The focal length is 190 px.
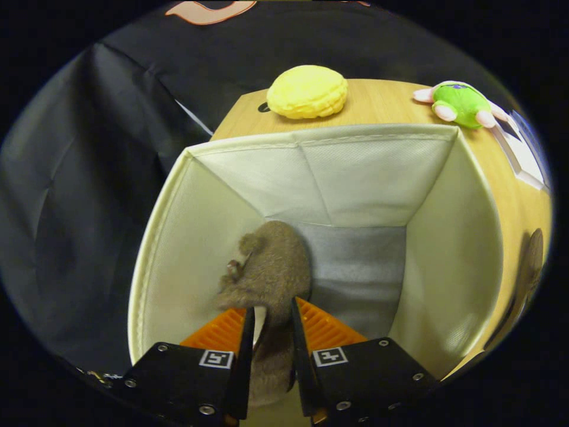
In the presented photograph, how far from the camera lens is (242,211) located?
0.671 ft

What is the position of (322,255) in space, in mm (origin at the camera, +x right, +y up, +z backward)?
(45, -57, -221)

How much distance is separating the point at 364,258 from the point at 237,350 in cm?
17.3

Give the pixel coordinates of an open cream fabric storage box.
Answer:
[437, 249]

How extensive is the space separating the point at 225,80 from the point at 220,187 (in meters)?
0.67

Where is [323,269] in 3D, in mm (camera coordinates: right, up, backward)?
(46, -74, -215)

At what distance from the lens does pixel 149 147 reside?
553 millimetres

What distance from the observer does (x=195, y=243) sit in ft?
0.48

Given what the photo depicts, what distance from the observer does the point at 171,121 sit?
57.5cm

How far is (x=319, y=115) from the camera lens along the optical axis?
11.99 inches

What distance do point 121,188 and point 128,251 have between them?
27.0 centimetres

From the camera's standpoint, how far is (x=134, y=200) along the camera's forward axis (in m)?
0.54

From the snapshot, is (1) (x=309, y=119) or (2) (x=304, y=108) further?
(1) (x=309, y=119)

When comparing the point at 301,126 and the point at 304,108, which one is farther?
the point at 301,126

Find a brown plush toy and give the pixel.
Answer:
(270,267)

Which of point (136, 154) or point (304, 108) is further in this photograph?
point (136, 154)

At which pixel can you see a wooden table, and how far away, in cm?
(377, 104), 31.0 cm

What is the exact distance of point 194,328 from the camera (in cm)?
12.7

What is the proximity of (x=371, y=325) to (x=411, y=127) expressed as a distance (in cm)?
21.2

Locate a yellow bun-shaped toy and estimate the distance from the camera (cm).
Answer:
[307, 91], 26.3 cm

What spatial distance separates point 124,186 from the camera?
0.50 metres
